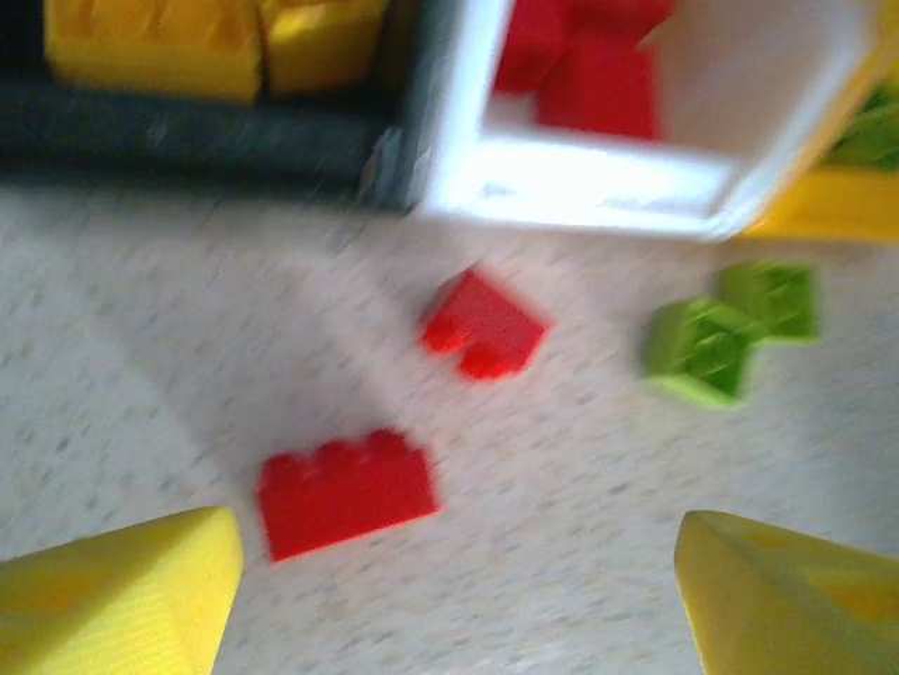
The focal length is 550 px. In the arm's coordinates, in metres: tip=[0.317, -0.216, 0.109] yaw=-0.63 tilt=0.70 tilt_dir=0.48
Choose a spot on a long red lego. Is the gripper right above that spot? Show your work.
Long red lego: pixel (347, 497)
Where the gripper would land: (380, 491)
Gap right in the image ~ -0.009 m
Gap up in the image ~ -0.001 m
Image right, in the arm's axes = (cos(yaw), sin(yaw)) = (cos(-0.63), sin(-0.63)) = (0.808, -0.589)
Image up, in the arm's axes = (-sin(yaw), cos(yaw)) = (0.589, 0.808)
Move = gap right * image right + gap up * image up = -0.009 * (0.808, -0.589) + (-0.001) * (0.589, 0.808) = (-0.008, 0.004) m
Goal = tip + move = (0.317, -0.216) + (-0.008, 0.004) = (0.309, -0.212) m
Distance to move = sqrt((-0.008)**2 + 0.004**2) = 0.009 m
Lined up (within 0.02 m)? 0.009 < 0.02, so yes
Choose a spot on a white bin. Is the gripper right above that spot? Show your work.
White bin: pixel (606, 191)
Where the gripper would land: (380, 491)
Gap right in the image ~ 0.069 m
Gap up in the image ~ 0.091 m
Image right, in the arm's axes = (cos(yaw), sin(yaw)) = (cos(-0.63), sin(-0.63)) = (0.808, -0.589)
Image up, in the arm's axes = (-sin(yaw), cos(yaw)) = (0.589, 0.808)
Move = gap right * image right + gap up * image up = 0.069 * (0.808, -0.589) + 0.091 * (0.589, 0.808) = (0.109, 0.033) m
Goal = tip + move = (0.317, -0.216) + (0.109, 0.033) = (0.426, -0.183) m
Distance to move = sqrt(0.109**2 + 0.033**2) = 0.114 m
Lined up (within 0.02 m)? 0.114 >= 0.02, so no
